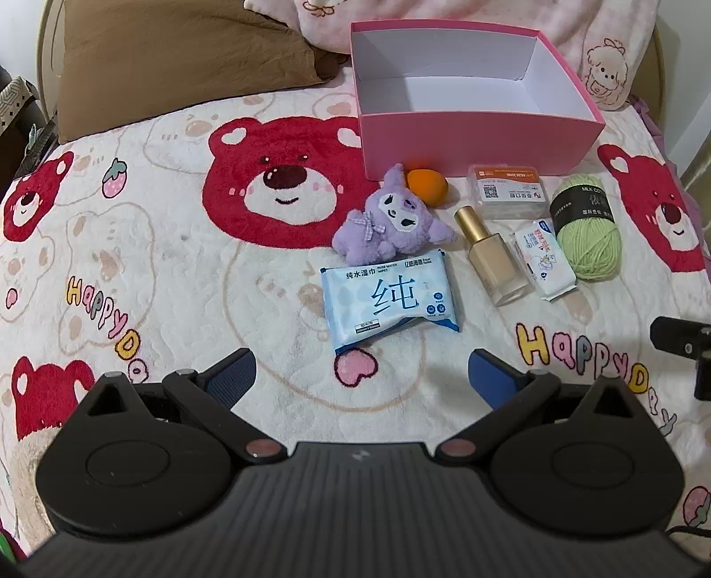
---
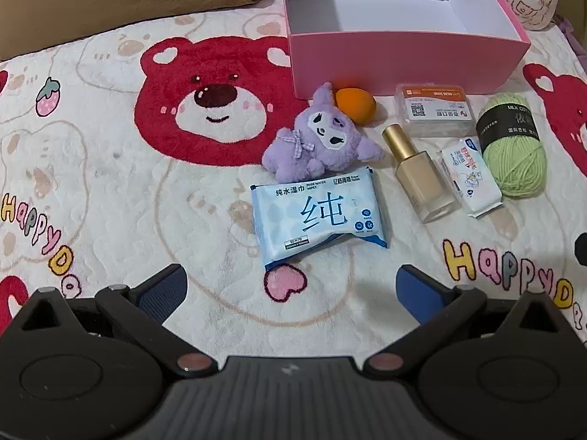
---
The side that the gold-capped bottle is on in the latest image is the right.
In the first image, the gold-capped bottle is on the right.
